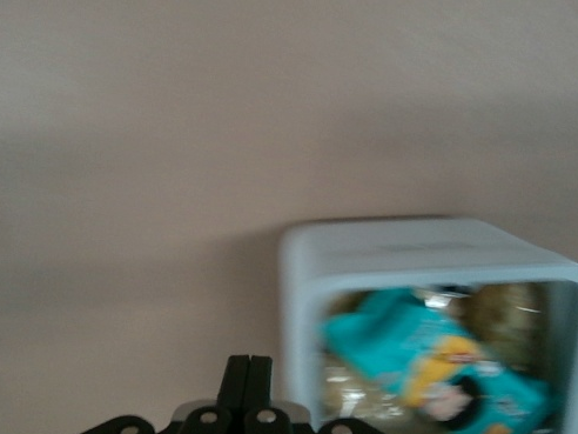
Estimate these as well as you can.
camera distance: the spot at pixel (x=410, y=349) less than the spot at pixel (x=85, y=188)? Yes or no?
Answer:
yes
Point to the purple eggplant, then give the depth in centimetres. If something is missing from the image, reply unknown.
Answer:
unknown
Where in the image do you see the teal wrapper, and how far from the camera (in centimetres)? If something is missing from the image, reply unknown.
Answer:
(x=432, y=373), 21.7 centimetres
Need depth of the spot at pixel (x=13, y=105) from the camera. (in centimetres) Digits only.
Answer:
28.3
